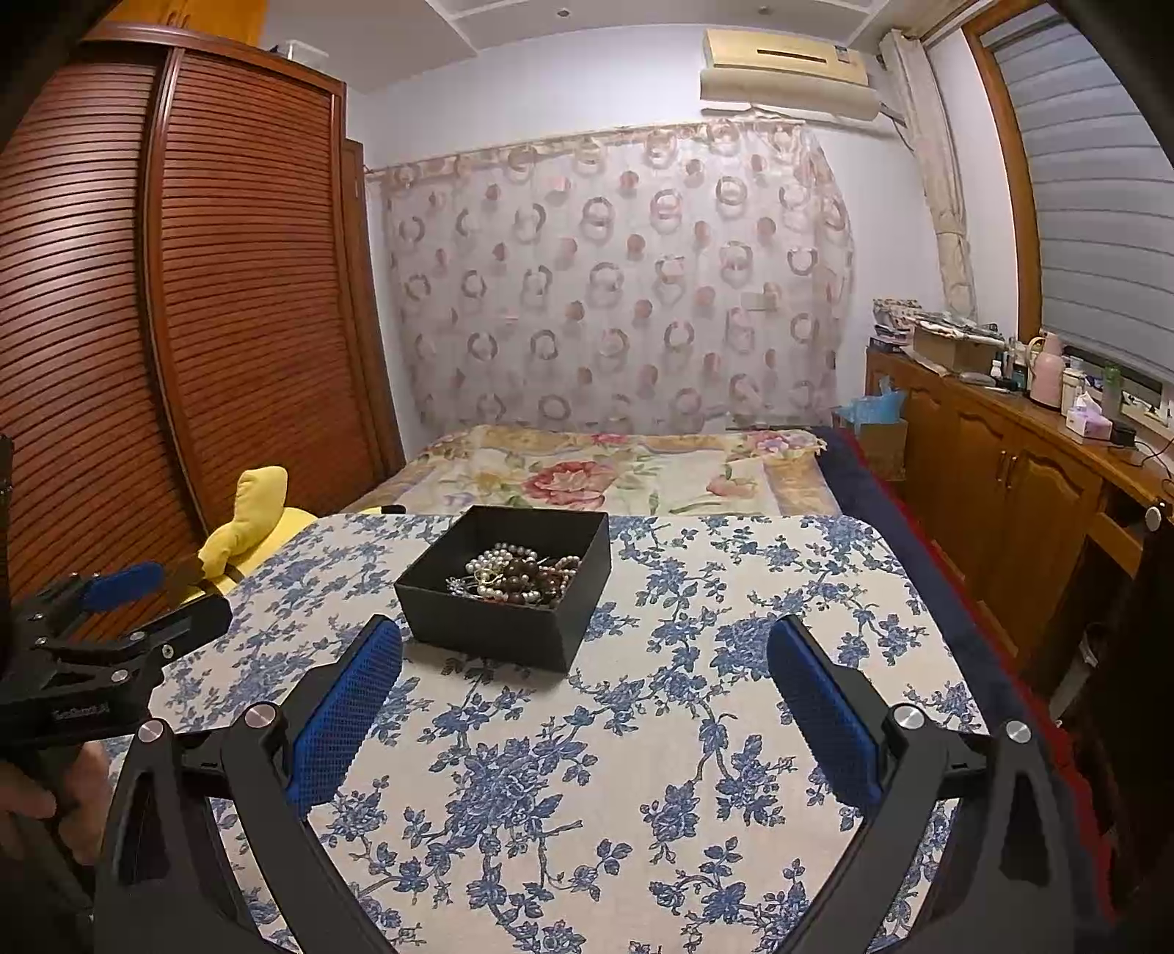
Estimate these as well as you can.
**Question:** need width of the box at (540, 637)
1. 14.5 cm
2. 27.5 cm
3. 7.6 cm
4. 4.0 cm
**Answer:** 1.

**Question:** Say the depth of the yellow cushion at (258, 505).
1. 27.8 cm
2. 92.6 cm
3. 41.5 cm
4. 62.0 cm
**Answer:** 4.

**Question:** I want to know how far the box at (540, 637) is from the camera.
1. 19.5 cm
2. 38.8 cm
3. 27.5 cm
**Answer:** 3.

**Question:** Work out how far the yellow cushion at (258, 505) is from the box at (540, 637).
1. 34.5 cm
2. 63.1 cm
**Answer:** 2.

